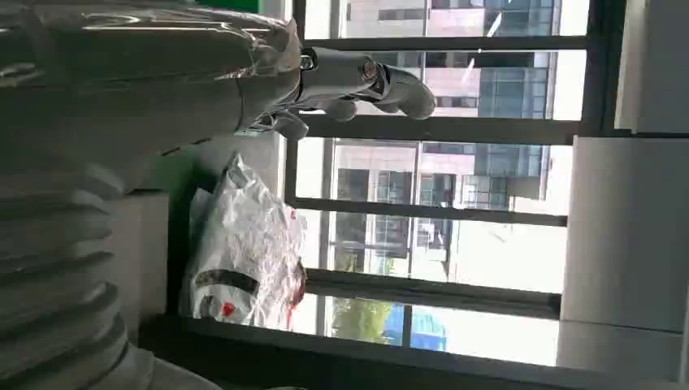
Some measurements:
How far does the camera sit from the surface at (630, 262), in mm? No need to be exact. Say it as you would aloud. Answer: One thousand seventy-nine millimetres.
How far does the camera sit from the surface at (553, 237), in mm? No need to be exact. Say it as you would aloud. Answer: One thousand two hundred ten millimetres.
How far does the camera sit from the surface at (522, 65), in mm? No need to be exact. Say it as you would aloud. Answer: One thousand two hundred nine millimetres.
How far does the camera sit from the surface at (331, 367), in mm? No need to be exact. Say it as you would aloud. Answer: Two hundred ninety-six millimetres.
How far does the camera sit from the surface at (543, 276), in mm? No need to be exact. Say it as you would aloud. Answer: One thousand two hundred twenty-four millimetres.
